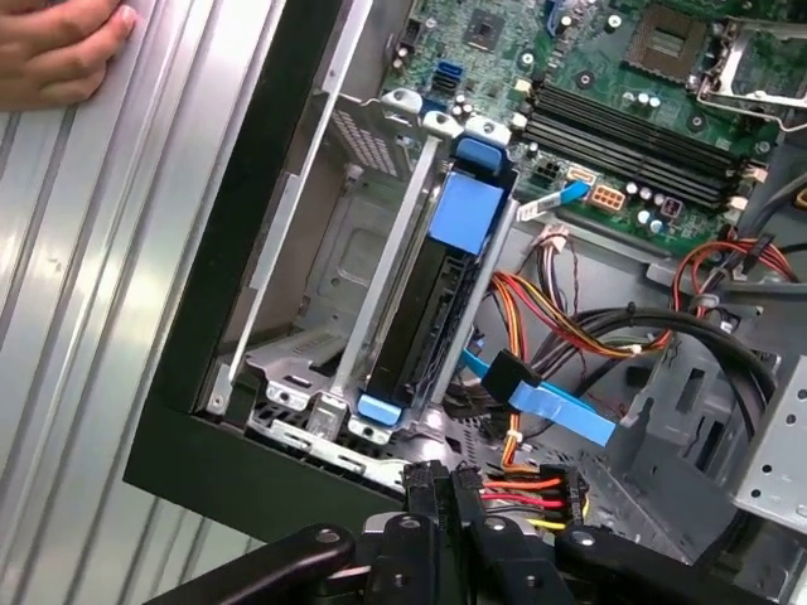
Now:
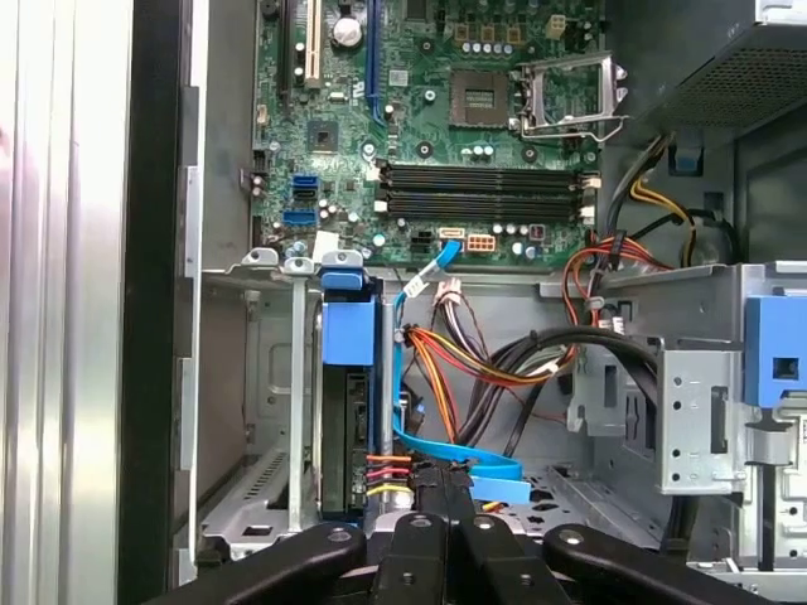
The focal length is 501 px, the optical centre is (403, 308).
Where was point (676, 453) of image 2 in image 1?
[767, 469]
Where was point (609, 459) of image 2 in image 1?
[653, 465]
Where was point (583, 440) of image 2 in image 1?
[631, 437]
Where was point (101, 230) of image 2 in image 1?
[231, 55]
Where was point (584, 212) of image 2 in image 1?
[735, 202]
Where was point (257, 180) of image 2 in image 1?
[402, 52]
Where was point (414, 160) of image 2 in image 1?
[569, 87]
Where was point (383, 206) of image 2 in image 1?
[523, 121]
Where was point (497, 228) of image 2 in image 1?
[631, 188]
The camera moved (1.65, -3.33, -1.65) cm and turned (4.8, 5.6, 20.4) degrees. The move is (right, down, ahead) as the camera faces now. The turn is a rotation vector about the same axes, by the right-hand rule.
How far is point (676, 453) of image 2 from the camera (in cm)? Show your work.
In image 1: (767, 469)
Lens distortion: small
With the camera's turn undone = (767, 469) rotated by (-4.8, -5.6, -20.4) degrees = (741, 379)
Shift in y = 379 − 453 = -74 px
Pixels from centre = 379 − 308 = 71 px
Depth = (focal length × move down − pixels from centre × move ahead) ÷ shift = (501 × (-3.33) − 71 × (-1.65)) ÷ (-74) = (-1668.33 − (-117.15)) ÷ (-74) = -1551.18 ÷ (-74) = 21.0 cm
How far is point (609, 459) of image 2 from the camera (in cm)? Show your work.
In image 1: (653, 465)
Lens distortion: small
With the camera's turn undone = (653, 465) rotated by (-4.8, -5.6, -20.4) degrees = (645, 415)
Shift in y = 415 − 459 = -44 px
Pixels from centre = 415 − 308 = 107 px
Depth = (focal length × move down − pixels from centre × move ahead) ÷ shift = (501 × (-3.33) − 107 × (-1.65)) ÷ (-44) = (-1668.33 − (-176.55)) ÷ (-44) = -1491.78 ÷ (-44) = 33.9 cm
